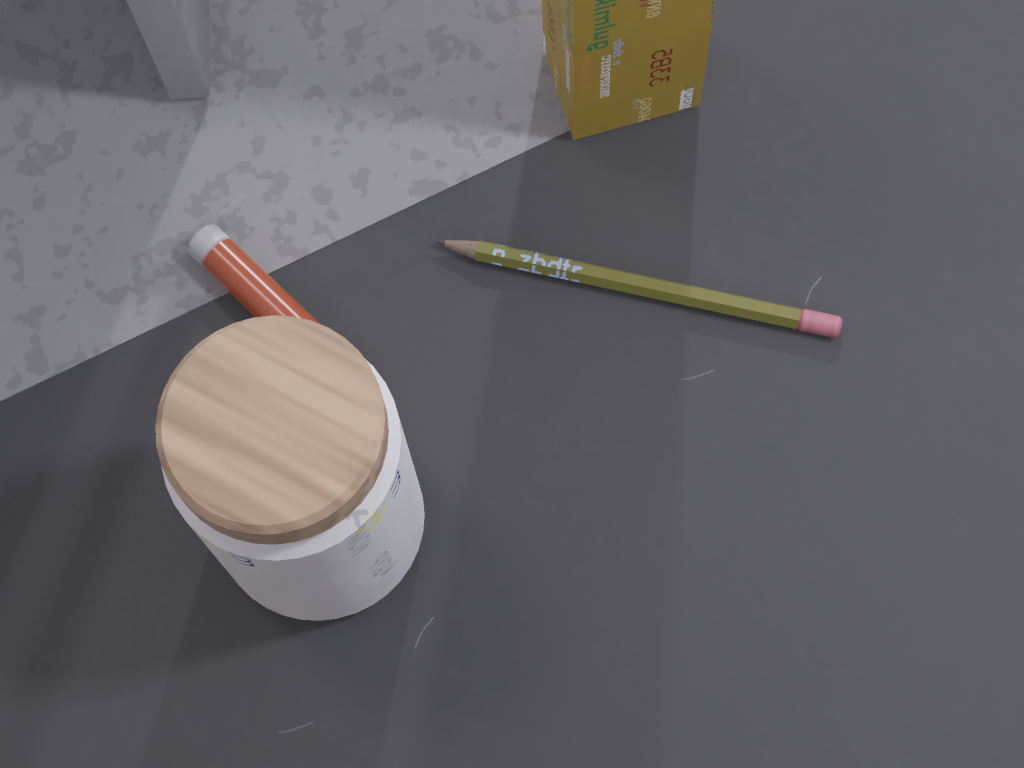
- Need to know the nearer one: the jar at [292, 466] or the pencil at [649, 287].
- The jar is in front.
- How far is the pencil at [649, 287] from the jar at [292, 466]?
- That's roughly 0.170 m.
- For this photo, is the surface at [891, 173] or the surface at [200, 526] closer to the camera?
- It looks like the surface at [200, 526] is nearer.
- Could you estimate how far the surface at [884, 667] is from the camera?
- Close to 0.543 m.
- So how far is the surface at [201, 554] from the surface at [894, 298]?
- About 0.247 m, straight-line.
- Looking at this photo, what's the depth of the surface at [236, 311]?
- About 0.589 m from the camera.
